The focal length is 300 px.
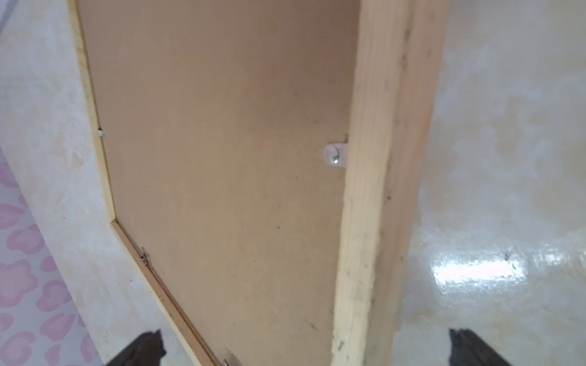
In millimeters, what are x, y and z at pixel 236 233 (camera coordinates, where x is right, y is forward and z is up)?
(-36, 198, -30)

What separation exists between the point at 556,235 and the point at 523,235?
18 mm

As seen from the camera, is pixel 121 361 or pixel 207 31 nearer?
pixel 121 361

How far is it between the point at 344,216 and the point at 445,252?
0.17m

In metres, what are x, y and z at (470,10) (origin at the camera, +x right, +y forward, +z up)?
(0.111, 0.183, 0.101)

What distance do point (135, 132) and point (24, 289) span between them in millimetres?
624

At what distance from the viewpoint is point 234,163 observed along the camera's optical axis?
18.2 centimetres

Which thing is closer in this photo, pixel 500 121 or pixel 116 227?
pixel 500 121

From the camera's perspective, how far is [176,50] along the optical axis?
8.01 inches

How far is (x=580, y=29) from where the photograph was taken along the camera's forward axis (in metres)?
0.16

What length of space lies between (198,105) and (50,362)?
78.2 cm

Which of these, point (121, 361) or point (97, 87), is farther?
point (97, 87)

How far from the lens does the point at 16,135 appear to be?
56.7 centimetres

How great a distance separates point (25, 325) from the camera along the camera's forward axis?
66.0 centimetres

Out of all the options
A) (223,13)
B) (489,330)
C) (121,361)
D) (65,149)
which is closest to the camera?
(121,361)

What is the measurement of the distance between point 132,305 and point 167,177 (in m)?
0.37

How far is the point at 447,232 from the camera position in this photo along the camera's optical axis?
229 millimetres

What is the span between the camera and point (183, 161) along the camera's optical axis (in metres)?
0.23

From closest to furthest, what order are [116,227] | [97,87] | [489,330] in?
1. [489,330]
2. [97,87]
3. [116,227]

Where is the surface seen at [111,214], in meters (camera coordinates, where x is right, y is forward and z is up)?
(-0.247, 0.423, -0.040)

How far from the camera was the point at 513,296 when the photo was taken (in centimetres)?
21.8

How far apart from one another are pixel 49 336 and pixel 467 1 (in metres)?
0.92

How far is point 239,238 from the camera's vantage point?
197 millimetres
